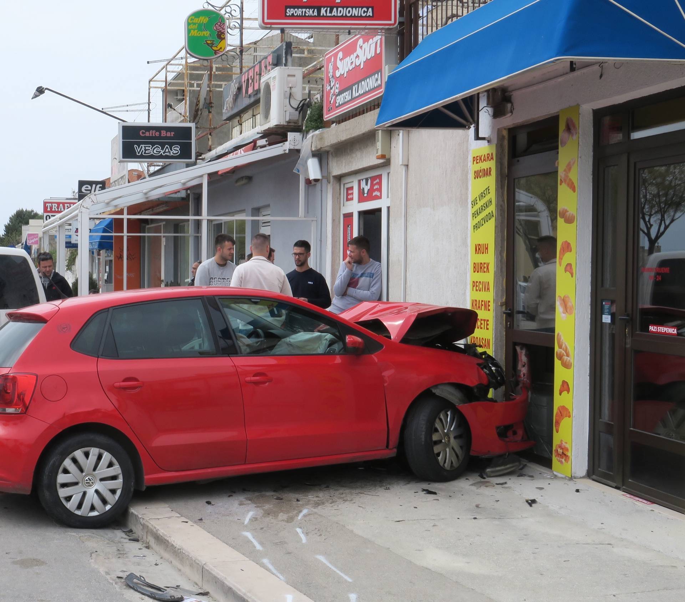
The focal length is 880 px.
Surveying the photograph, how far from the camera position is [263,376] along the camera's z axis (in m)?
6.25

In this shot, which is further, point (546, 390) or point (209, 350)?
point (546, 390)

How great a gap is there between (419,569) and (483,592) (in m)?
0.47

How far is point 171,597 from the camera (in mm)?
4508

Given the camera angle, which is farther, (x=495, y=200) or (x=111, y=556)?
(x=495, y=200)

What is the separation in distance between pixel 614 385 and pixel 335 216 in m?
6.88

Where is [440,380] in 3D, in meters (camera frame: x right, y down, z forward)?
(0.76, 0.62, 6.84)

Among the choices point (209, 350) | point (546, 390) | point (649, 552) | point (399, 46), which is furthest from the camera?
point (399, 46)

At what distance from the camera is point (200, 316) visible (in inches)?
247

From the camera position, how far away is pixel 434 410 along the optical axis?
6.79 m

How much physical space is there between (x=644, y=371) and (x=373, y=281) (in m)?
4.48

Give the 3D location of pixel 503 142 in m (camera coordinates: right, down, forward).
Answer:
(1.46, -1.45, 7.98)

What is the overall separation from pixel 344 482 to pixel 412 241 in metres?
3.92

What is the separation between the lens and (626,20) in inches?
196

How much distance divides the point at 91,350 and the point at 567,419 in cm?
367

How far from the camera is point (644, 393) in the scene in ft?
20.5

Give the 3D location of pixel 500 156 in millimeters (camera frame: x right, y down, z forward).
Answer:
(1436, -1319, 7996)

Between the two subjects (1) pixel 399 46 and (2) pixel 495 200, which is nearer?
(2) pixel 495 200

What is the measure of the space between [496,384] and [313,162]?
21.2ft

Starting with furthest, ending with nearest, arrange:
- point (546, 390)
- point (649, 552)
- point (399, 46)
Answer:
1. point (399, 46)
2. point (546, 390)
3. point (649, 552)

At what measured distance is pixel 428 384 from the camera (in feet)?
22.2

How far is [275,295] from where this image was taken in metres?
6.61

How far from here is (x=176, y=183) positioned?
14.0m
